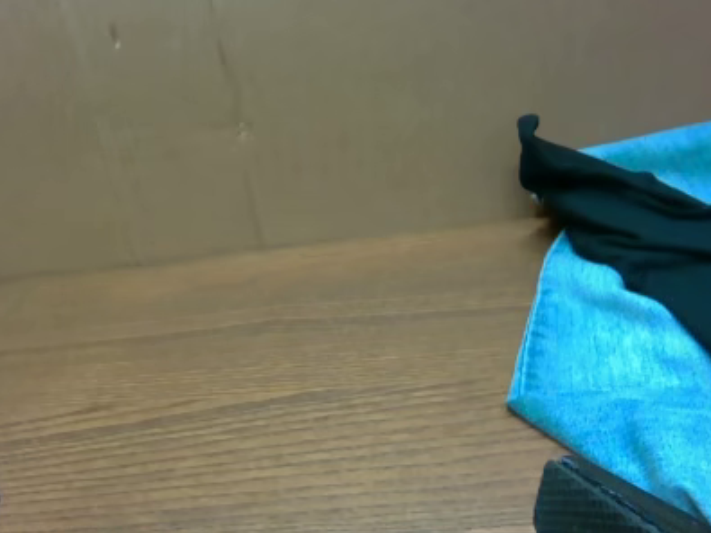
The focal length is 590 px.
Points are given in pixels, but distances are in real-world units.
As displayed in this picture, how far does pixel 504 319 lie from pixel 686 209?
0.179m

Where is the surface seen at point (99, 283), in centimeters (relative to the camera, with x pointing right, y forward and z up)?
(-28.3, 61.2, -1.9)

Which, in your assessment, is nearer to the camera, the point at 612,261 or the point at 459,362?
the point at 459,362

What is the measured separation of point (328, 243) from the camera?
0.632m

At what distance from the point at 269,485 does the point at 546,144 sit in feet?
1.300

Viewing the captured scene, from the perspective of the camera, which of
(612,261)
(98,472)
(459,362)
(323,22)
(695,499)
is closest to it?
(695,499)

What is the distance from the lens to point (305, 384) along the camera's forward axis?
16.42 inches

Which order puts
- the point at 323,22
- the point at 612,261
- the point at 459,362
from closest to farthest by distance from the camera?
the point at 459,362 < the point at 612,261 < the point at 323,22

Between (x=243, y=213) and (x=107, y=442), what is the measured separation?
0.305m

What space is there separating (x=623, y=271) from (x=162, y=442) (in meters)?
0.348

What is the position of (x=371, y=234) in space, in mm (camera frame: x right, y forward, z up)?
(15, 638, 34)

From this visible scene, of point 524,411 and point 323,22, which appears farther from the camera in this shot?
point 323,22

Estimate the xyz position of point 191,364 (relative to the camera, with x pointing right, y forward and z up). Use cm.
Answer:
(-13.1, 45.3, -7.9)

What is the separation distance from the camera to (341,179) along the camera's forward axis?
1.998 ft

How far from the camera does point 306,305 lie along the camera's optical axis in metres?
0.519

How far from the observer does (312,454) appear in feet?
1.167

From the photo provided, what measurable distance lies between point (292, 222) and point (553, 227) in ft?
0.853

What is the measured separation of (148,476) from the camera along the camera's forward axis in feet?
1.137

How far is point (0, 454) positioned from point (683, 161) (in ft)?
1.981

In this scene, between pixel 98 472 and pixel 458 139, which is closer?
pixel 98 472

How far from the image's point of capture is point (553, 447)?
0.348 m

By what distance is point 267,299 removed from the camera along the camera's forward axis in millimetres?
537

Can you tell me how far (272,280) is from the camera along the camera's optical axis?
1.873ft
